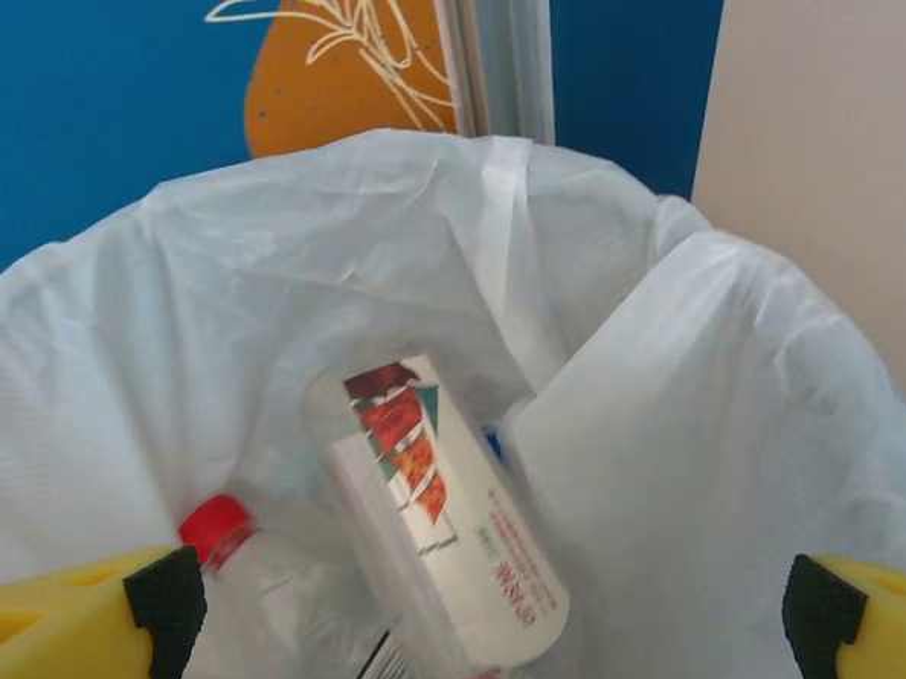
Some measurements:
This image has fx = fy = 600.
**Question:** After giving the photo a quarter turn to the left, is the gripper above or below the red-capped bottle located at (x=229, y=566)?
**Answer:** Above

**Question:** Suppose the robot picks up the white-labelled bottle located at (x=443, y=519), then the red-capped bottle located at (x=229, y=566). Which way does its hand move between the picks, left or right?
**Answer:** Left

